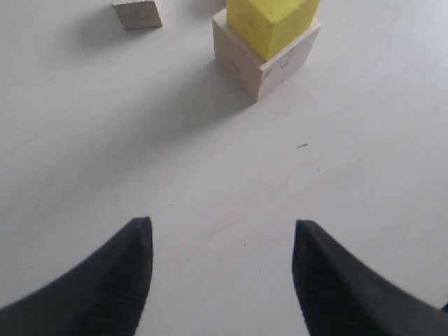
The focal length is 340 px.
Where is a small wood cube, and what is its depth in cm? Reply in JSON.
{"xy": [137, 14], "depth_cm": 41.6}
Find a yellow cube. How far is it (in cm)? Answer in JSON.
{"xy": [269, 24], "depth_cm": 28.9}
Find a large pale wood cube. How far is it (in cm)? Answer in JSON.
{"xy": [259, 76], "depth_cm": 35.4}
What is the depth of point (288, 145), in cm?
40.1
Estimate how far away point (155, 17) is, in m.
0.425
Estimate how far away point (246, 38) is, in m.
0.339
